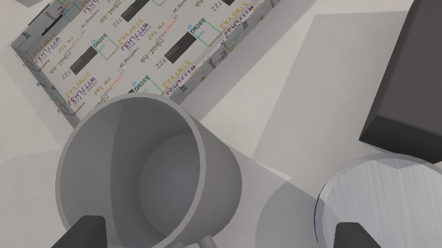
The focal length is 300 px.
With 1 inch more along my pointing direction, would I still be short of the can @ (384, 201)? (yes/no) yes
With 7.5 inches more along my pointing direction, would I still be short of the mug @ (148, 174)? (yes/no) no
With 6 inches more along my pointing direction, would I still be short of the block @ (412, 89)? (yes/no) no
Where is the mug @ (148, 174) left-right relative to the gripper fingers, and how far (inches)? left by 2.4
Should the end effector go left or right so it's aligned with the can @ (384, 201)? right
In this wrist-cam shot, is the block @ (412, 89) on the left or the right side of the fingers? right
